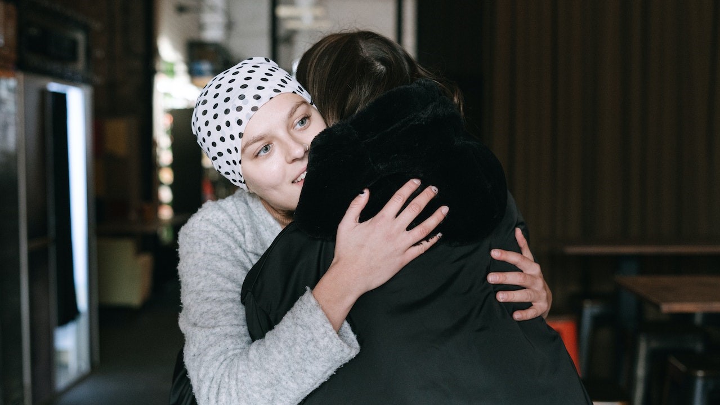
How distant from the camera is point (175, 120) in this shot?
6270mm

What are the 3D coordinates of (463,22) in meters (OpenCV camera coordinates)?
(0.82, -1.41, 4.59)

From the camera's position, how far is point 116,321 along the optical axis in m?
4.93

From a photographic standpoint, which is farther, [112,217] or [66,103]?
[112,217]

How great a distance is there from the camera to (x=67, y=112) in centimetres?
323

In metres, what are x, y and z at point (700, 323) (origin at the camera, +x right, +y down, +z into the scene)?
(1.69, 0.60, 2.89)

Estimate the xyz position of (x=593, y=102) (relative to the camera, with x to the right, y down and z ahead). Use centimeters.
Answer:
(170, -73, 423)

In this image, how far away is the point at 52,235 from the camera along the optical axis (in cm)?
314

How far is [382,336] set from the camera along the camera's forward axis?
0.81 metres

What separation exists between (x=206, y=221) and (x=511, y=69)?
12.1 feet

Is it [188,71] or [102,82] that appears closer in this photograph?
[102,82]

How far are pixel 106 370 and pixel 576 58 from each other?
384 centimetres

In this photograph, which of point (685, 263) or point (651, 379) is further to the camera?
point (685, 263)

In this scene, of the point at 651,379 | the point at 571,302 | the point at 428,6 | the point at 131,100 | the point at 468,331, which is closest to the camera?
the point at 468,331

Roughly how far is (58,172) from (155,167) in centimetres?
314

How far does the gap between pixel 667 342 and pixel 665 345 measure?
17 mm

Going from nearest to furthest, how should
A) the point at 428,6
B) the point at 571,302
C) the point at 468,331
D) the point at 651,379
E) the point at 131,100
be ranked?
1. the point at 468,331
2. the point at 651,379
3. the point at 571,302
4. the point at 428,6
5. the point at 131,100

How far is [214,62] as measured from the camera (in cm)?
660

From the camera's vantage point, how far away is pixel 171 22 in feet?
21.3

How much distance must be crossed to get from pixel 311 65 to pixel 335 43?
0.06 metres

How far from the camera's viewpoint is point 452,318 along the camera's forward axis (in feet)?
2.65

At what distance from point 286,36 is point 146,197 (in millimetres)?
2293

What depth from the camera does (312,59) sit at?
3.58 feet
